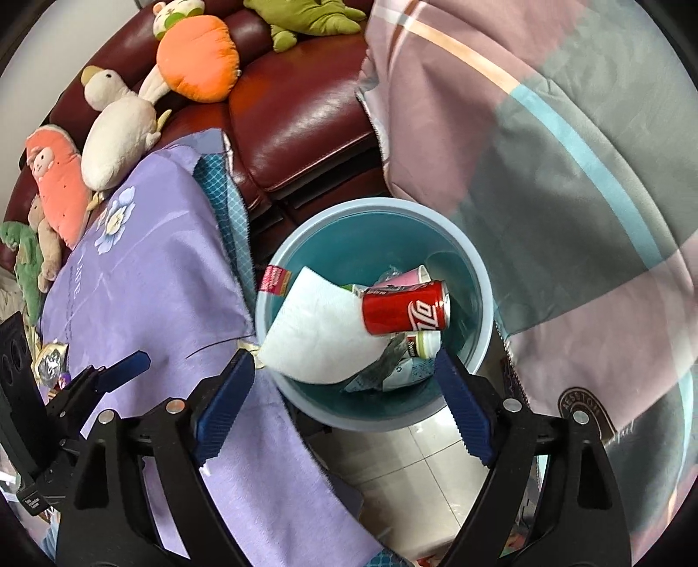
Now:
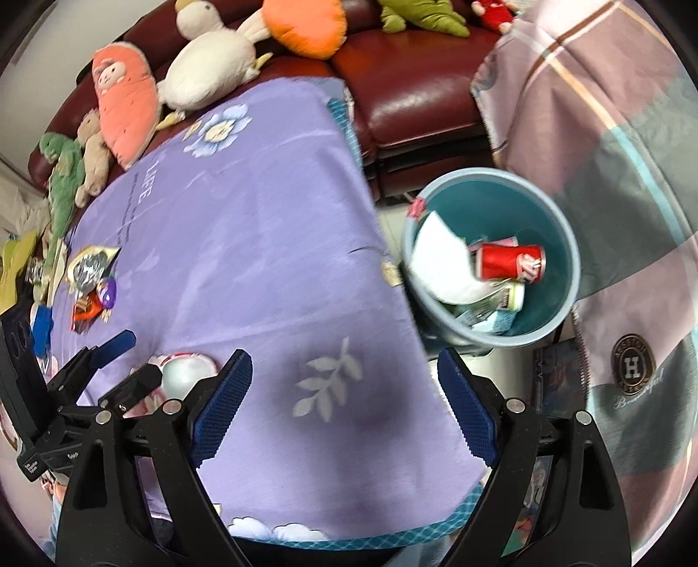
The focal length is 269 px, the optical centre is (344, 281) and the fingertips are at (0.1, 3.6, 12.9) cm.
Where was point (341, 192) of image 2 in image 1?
[182, 290]
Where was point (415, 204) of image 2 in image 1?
[268, 274]
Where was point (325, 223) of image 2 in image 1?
[168, 328]
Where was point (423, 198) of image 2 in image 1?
[276, 262]
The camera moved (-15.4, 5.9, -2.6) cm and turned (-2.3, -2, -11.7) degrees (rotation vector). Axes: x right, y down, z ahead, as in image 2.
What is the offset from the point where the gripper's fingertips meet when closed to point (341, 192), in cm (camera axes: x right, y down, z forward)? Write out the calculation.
Match in image 1: (182, 290)
Lens distortion: too large to triangulate
Estimated depth ≈ 27.4 cm
Right of the camera ≈ -0.3 cm
Down from the camera ≈ -9.4 cm
From the fingertips = (right, down, depth) - fingertips = (-0.3, -9.4, 27.4) - (0.1, 3.6, 12.9) = (-0.4, -13.0, 14.5) cm
Would closing now pinch that exact spot? no
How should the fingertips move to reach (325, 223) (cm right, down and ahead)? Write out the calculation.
Match in image 1: (168, 328)
Lens distortion: too large to triangulate
Estimated depth ≈ 25.9 cm
Right of the camera ≈ -1.9 cm
Down from the camera ≈ -5.8 cm
From the fingertips = (right, down, depth) - fingertips = (-1.9, -5.8, 25.9) - (0.1, 3.6, 12.9) = (-2.0, -9.4, 13.0) cm
Would closing now pinch that exact spot? no
